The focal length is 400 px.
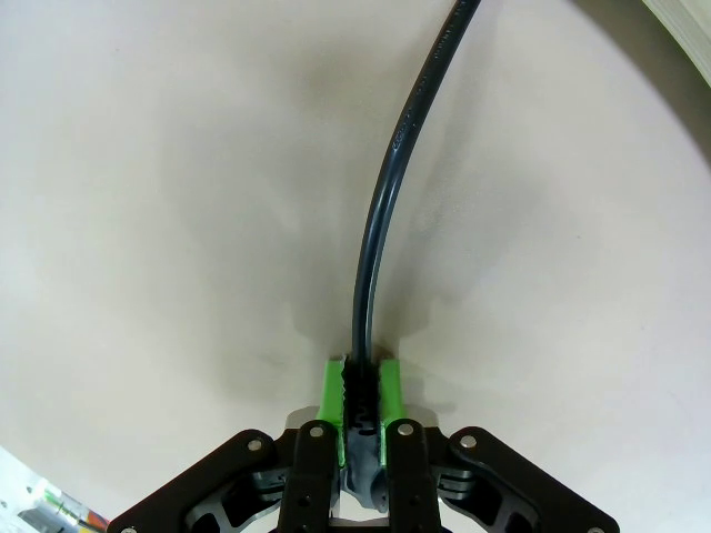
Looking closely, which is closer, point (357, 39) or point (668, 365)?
point (357, 39)

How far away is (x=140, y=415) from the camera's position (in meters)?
0.173

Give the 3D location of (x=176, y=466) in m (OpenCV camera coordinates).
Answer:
(-0.098, 0.104, 0.187)

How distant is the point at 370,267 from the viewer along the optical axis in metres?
0.130

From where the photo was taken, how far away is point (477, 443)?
0.317 ft

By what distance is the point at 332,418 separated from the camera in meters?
0.112

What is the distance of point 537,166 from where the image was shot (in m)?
0.124

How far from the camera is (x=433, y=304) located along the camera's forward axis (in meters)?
0.145

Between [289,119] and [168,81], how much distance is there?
0.148 feet

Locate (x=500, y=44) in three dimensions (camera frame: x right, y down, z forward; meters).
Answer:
(0.046, -0.073, 0.108)

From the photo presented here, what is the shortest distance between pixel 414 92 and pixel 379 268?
2.37 inches

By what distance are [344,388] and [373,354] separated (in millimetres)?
29

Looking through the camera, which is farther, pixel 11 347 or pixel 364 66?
pixel 11 347

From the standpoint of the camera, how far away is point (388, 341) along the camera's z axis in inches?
5.97

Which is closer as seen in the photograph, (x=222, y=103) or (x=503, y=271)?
(x=222, y=103)

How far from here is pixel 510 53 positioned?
0.109 meters

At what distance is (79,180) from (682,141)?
23.7cm
